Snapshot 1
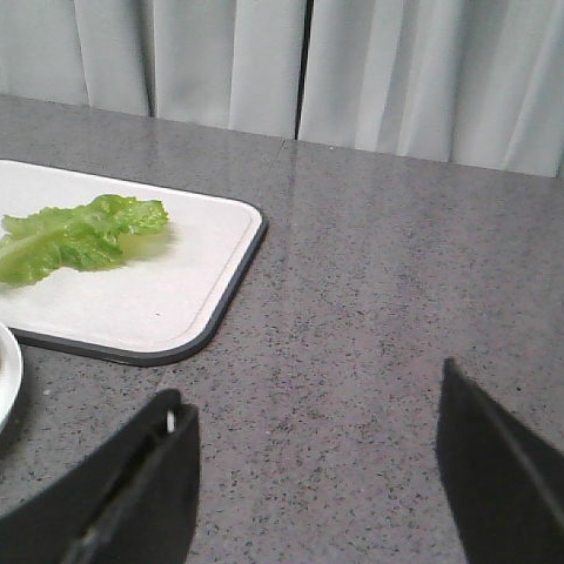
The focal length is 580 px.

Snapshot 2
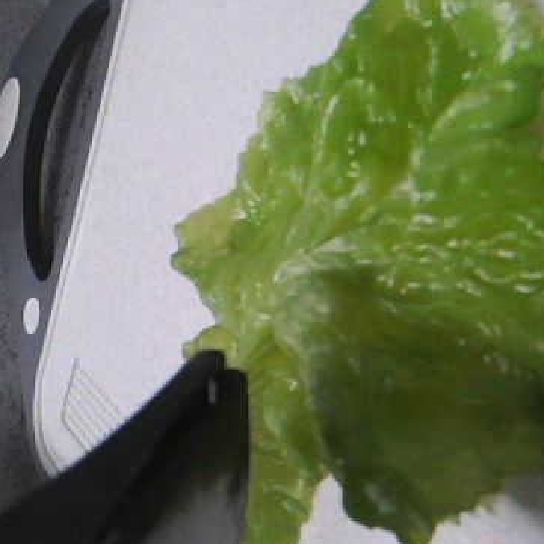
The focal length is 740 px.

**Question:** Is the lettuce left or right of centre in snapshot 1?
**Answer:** left

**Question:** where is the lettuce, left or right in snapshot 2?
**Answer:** right

